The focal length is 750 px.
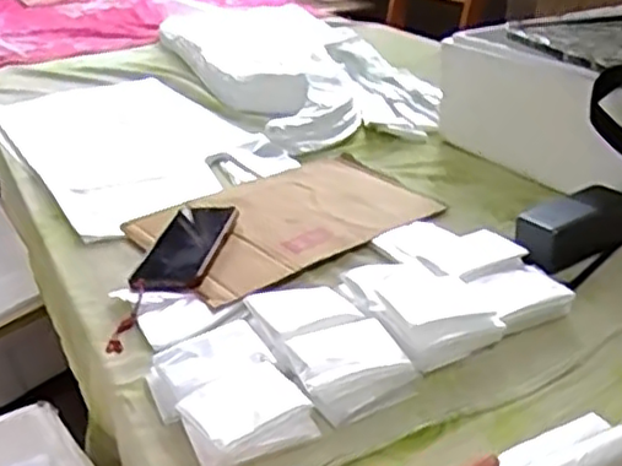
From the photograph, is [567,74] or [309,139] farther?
[309,139]

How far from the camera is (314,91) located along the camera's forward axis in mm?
1250

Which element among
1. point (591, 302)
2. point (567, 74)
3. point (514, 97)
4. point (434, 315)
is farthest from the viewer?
point (514, 97)

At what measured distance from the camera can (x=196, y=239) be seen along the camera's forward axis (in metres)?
0.818

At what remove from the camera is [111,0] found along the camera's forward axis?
2.507 m

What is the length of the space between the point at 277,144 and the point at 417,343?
556 millimetres

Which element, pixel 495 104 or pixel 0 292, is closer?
pixel 495 104

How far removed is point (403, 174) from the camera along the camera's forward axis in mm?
1025

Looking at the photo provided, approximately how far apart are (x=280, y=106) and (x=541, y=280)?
0.697 m

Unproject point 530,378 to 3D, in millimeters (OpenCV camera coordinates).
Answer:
(180, 119, 615)

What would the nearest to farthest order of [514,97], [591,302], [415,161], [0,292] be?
1. [591,302]
2. [514,97]
3. [415,161]
4. [0,292]

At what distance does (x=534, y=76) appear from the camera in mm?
919

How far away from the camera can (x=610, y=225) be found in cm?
77.7

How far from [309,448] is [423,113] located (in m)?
0.771

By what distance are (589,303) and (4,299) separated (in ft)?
4.611

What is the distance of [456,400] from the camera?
23.48 inches

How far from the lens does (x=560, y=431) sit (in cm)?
55.5

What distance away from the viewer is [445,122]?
43.97 inches

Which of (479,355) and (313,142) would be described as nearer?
(479,355)

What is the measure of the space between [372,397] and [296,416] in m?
0.069

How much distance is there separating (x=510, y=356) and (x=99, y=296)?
0.409 metres

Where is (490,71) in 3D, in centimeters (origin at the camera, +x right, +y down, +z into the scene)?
(23.7, -21.3, 99.6)

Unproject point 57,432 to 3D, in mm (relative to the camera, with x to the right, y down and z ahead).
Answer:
(-235, 185, 702)
